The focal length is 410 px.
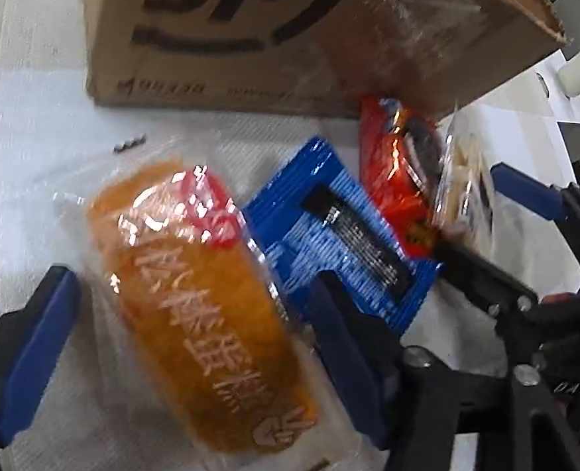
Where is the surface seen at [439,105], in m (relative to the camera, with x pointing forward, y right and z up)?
(0.220, 0.090, 0.071)

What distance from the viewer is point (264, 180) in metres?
0.185

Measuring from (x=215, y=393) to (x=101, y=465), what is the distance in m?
0.055

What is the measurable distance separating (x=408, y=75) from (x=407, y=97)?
27 mm

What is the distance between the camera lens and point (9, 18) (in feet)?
0.450

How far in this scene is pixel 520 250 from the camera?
11.59 inches

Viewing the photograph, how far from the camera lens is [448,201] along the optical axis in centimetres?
19.9

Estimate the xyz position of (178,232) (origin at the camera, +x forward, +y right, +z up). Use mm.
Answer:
(125, -35, 1)

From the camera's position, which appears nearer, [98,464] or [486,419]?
[486,419]

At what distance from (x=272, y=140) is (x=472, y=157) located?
117 mm

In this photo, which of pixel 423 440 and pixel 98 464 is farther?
pixel 98 464

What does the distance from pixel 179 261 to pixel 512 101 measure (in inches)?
15.37

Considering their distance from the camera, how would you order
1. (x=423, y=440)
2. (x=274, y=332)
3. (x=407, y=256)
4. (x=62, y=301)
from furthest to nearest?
(x=407, y=256) → (x=274, y=332) → (x=62, y=301) → (x=423, y=440)

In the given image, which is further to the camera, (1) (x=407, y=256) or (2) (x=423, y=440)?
(1) (x=407, y=256)

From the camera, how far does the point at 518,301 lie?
166mm

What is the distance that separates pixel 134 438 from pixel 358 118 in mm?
191

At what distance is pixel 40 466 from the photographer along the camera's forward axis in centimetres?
11.3

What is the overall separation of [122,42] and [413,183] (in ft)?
0.483

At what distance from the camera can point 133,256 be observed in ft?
0.395

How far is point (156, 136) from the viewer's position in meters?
0.163

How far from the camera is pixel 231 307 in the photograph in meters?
0.129

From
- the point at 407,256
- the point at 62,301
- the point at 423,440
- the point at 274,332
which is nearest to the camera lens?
the point at 423,440

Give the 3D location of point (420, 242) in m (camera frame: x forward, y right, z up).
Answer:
(0.200, 0.067, -0.005)
